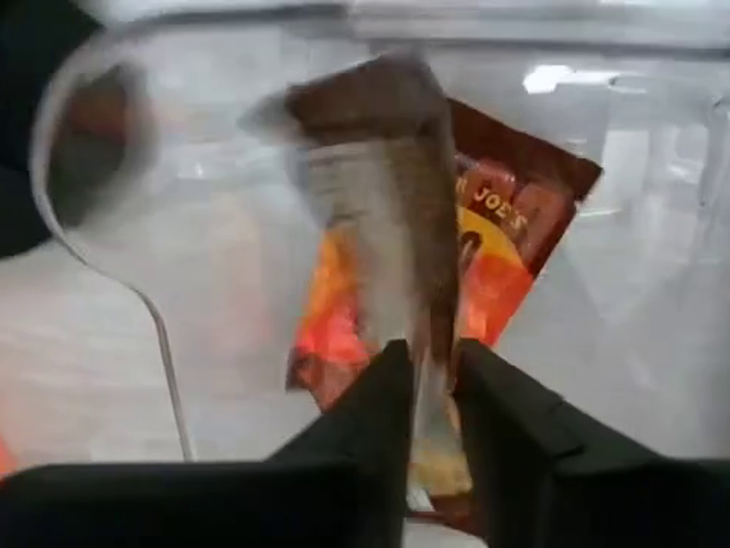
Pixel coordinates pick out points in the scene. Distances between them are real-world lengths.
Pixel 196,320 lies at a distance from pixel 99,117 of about 3.6 in.
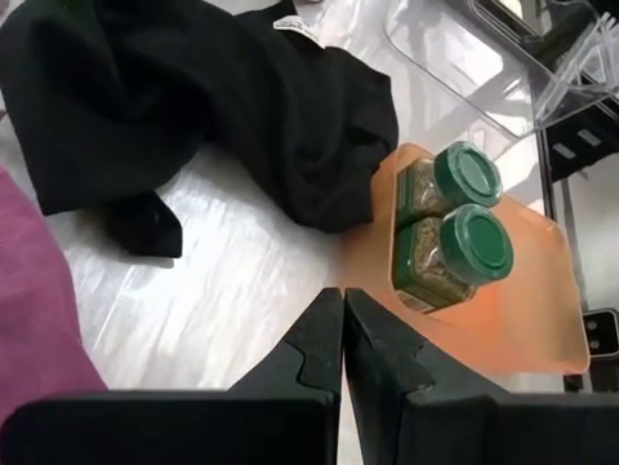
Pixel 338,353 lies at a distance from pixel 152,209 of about 7.6 in.
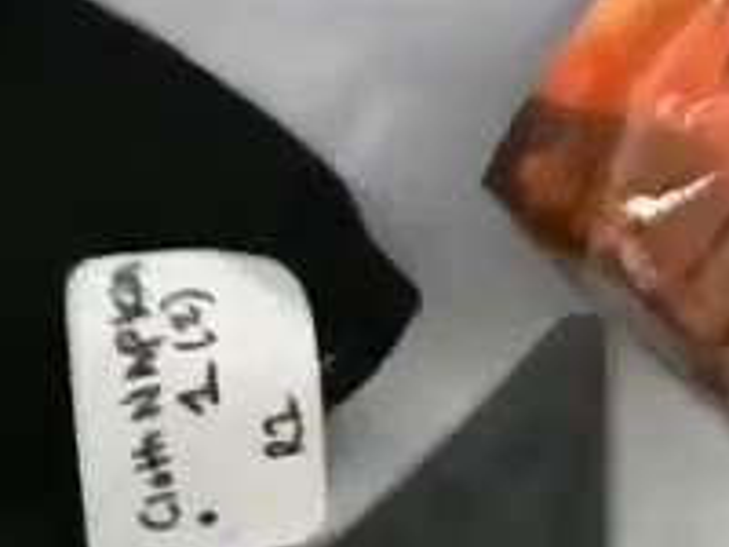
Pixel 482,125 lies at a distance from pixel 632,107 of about 1.3 in.
